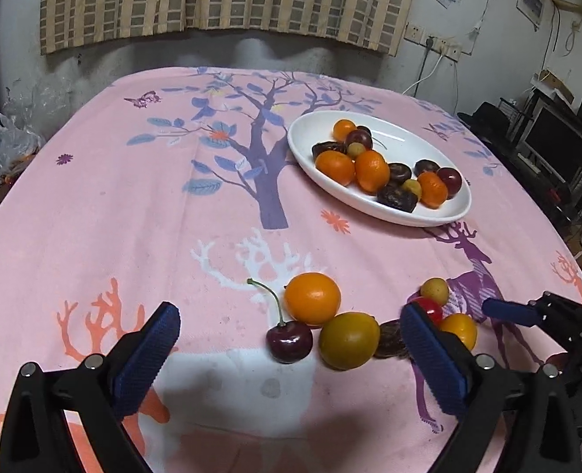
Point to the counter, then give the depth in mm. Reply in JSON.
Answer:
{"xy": [117, 205], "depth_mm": 221}

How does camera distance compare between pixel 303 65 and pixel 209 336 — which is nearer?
pixel 209 336

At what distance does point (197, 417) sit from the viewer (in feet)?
0.422

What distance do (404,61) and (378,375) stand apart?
4.055 feet

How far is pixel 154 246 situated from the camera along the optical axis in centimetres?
20.3

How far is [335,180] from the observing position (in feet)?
0.894

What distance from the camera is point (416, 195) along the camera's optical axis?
268mm

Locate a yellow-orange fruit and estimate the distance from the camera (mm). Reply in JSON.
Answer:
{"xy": [348, 346], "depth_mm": 153}

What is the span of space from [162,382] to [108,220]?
0.153m

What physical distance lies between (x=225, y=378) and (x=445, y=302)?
0.185 metres

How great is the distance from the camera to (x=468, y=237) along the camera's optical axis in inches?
11.29

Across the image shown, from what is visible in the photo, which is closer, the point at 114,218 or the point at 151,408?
the point at 151,408

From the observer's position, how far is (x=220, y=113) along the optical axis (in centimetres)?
37.9

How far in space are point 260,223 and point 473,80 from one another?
4.786 ft

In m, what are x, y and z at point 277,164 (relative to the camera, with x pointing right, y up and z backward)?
(-0.015, 0.082, -0.303)

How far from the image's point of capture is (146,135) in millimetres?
308

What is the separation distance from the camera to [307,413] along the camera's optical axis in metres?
0.143

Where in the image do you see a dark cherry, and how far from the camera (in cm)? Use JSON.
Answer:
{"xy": [289, 342], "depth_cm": 15.7}

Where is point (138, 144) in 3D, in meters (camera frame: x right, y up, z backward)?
(-0.193, 0.115, -0.290)

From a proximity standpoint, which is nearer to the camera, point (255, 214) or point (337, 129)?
point (255, 214)
